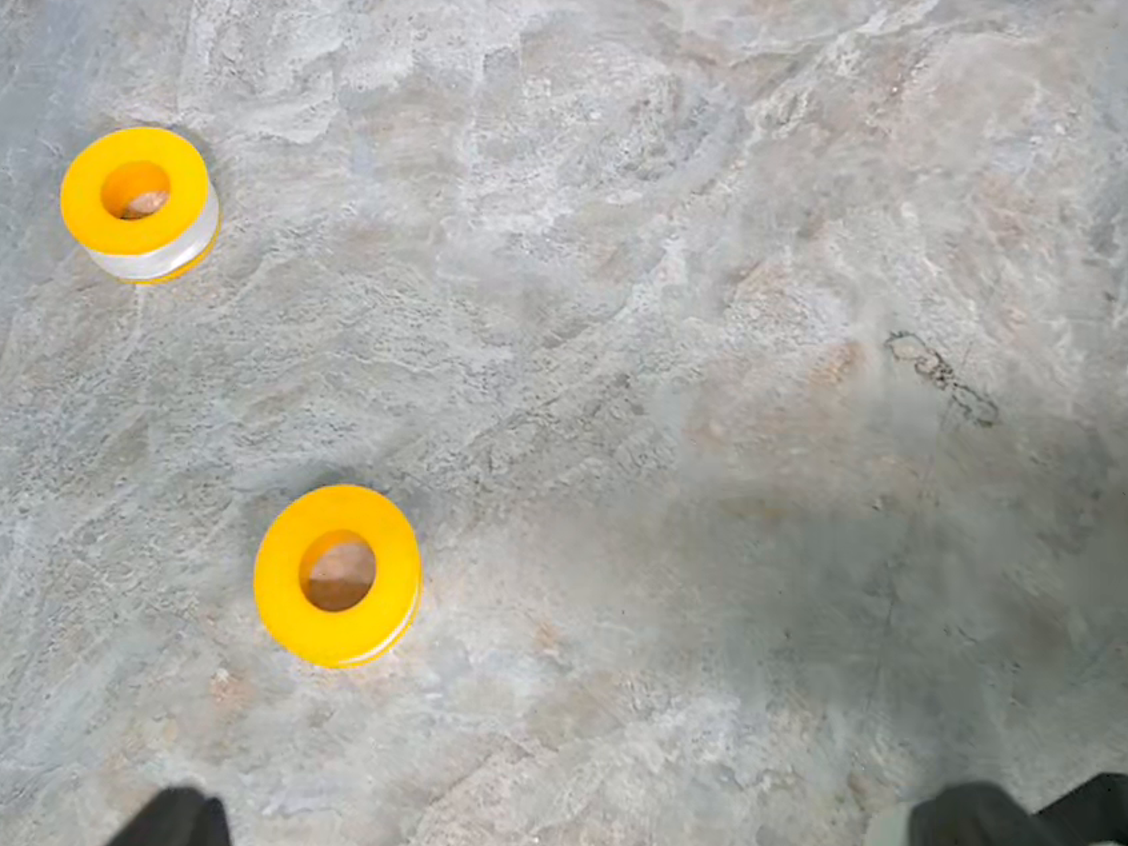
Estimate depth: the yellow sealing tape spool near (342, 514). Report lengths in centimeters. 33.8 centimeters
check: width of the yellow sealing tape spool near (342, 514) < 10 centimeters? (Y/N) Y
